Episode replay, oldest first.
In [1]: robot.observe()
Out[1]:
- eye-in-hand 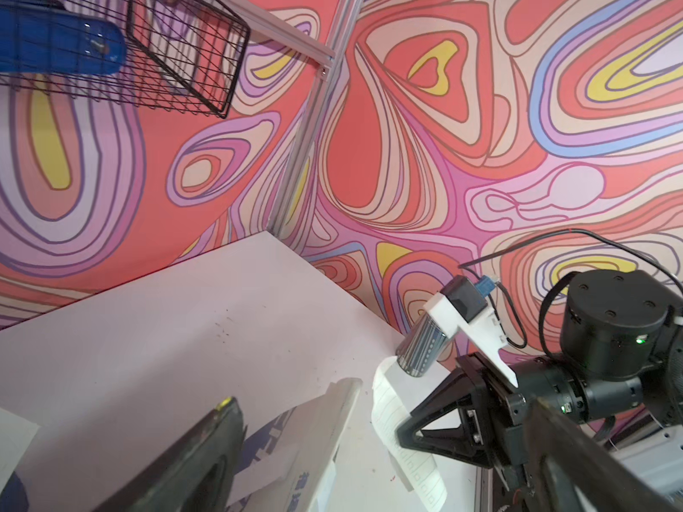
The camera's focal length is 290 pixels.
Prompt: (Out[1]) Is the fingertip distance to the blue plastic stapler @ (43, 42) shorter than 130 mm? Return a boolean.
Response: False

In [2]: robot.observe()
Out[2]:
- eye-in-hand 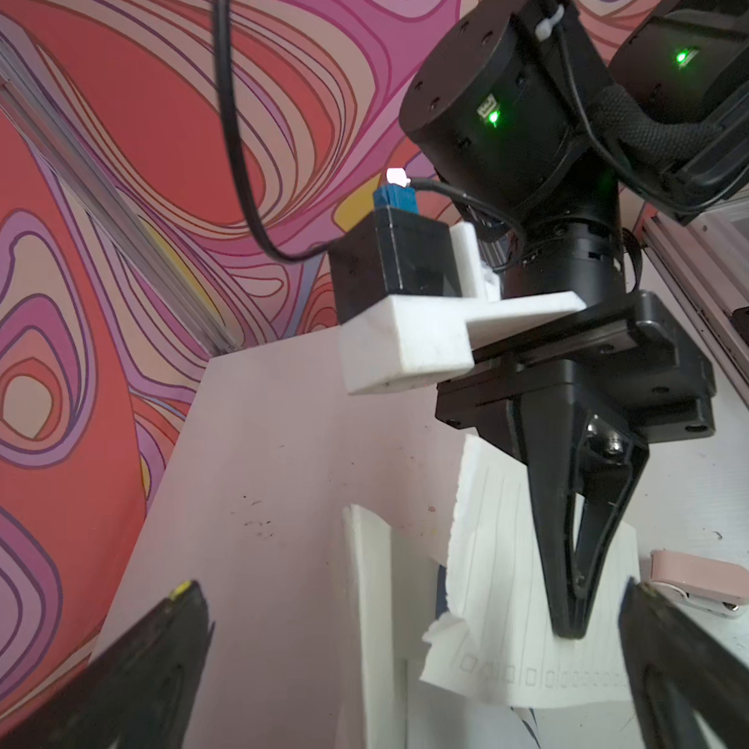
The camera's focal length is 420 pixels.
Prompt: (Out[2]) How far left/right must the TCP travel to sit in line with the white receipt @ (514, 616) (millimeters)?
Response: Centering the tool tip on the white receipt @ (514, 616) calls for a sideways translation of 33 mm to the right.

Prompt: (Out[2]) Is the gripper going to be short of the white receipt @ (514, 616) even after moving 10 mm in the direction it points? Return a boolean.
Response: True

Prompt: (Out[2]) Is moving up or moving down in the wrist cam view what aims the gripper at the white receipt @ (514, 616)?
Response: For the jaws to point directly at the white receipt @ (514, 616), the camera frame direction is down.

